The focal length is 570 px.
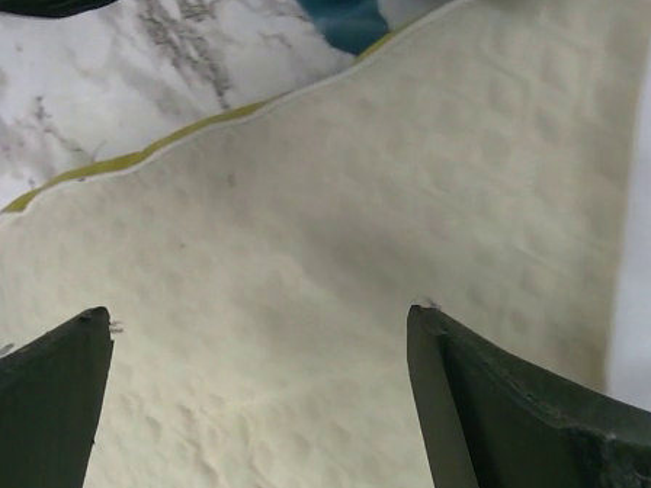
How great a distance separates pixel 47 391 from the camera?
0.103 m

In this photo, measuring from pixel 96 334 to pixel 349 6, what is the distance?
176mm

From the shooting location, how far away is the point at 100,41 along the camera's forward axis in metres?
0.307

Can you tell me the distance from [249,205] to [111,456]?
0.434 ft

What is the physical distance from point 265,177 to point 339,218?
0.098ft

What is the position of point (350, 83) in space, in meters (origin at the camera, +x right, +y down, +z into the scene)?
(0.008, -0.050, 0.179)

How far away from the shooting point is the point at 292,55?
0.876 feet

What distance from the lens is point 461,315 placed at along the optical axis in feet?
0.571

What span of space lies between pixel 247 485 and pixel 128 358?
0.229 feet

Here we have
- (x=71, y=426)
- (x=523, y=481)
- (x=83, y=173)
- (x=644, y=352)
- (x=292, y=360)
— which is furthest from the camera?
(x=83, y=173)

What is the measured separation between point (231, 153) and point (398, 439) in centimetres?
11.2

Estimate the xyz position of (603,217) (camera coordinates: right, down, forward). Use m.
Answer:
(0.072, -0.007, 0.152)

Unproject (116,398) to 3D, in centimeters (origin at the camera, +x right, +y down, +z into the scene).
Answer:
(-8.7, 6.5, 23.2)

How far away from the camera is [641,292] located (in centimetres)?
15.0

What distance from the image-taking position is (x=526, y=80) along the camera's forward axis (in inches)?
6.21

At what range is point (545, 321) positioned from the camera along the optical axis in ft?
0.532

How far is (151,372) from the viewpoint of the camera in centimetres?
22.5

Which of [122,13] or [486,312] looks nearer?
[486,312]

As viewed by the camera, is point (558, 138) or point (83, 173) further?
point (83, 173)

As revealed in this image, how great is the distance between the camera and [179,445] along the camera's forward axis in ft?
0.736

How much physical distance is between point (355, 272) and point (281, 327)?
0.034 metres

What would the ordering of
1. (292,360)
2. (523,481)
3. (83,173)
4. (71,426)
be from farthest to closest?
(83,173) → (292,360) → (71,426) → (523,481)
